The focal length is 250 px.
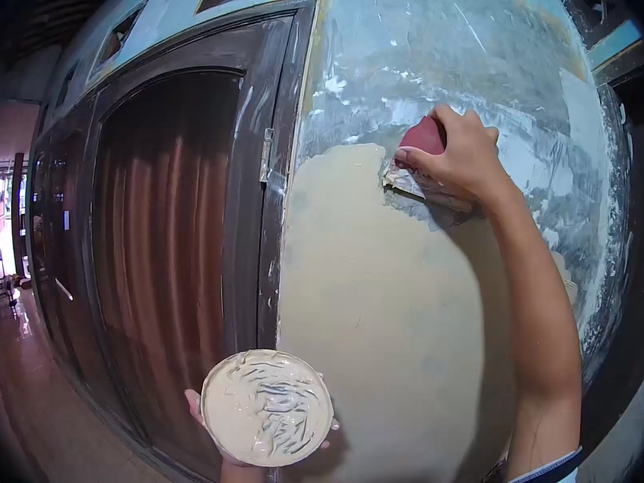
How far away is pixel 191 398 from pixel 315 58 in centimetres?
48.4

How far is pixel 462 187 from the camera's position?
0.228 meters

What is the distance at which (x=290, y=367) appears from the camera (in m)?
0.286

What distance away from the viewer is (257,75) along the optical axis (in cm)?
33.6

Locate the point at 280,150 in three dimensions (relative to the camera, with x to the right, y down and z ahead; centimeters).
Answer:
(-5.9, -13.2, 33.9)

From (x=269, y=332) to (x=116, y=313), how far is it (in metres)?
0.927

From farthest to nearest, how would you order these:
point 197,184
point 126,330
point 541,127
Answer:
1. point 126,330
2. point 197,184
3. point 541,127

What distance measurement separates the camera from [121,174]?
0.693m

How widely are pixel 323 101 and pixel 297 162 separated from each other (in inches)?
3.89

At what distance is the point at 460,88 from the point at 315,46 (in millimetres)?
229

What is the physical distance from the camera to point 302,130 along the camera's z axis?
0.327 m

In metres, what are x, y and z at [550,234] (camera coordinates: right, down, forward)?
(0.349, -0.013, 0.256)

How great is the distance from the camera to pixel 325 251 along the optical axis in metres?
0.341

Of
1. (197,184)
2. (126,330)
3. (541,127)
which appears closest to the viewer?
(541,127)

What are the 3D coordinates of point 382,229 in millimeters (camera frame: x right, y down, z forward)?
(80, -16, 321)

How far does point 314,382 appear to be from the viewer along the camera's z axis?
27.4 cm

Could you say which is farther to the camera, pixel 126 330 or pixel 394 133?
pixel 126 330

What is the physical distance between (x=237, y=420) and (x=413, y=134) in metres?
0.394

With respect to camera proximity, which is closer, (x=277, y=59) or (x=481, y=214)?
(x=481, y=214)

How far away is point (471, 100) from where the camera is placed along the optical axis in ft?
0.863

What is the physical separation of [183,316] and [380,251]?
2.335 feet

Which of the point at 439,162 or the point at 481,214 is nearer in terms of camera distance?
the point at 439,162

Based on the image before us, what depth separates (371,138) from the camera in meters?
0.307
